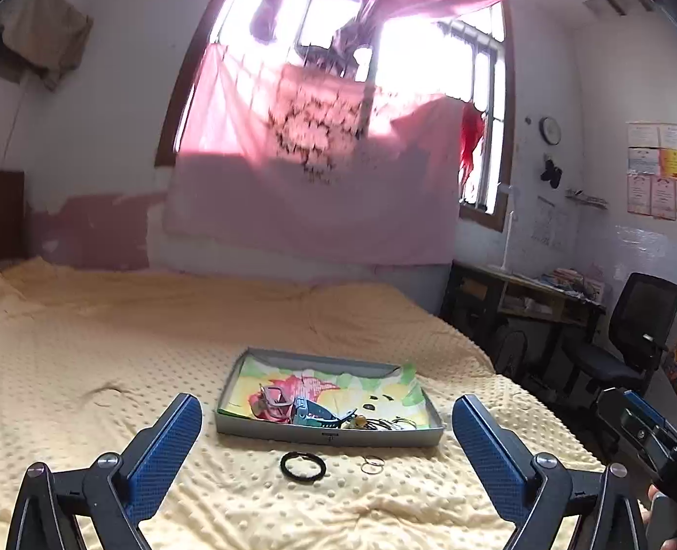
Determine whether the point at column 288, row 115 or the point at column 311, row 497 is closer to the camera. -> The point at column 311, row 497.
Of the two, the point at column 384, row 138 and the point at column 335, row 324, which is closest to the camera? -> The point at column 335, row 324.
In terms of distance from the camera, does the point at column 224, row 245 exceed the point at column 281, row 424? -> Yes.
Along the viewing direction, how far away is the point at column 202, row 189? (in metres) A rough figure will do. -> 1.16 metres.
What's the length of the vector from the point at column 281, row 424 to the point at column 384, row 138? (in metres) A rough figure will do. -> 1.29 metres.
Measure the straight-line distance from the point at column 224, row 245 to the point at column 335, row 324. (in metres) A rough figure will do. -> 0.62 metres.
